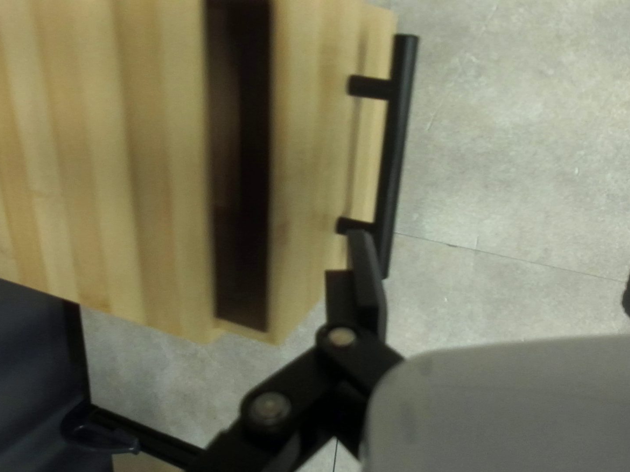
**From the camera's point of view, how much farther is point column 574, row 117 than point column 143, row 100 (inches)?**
3.1

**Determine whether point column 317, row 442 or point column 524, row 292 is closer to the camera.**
point column 317, row 442

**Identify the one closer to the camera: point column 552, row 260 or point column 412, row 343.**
point column 552, row 260

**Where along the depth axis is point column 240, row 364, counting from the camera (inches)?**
17.4

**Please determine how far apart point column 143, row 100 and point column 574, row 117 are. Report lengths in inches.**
9.2

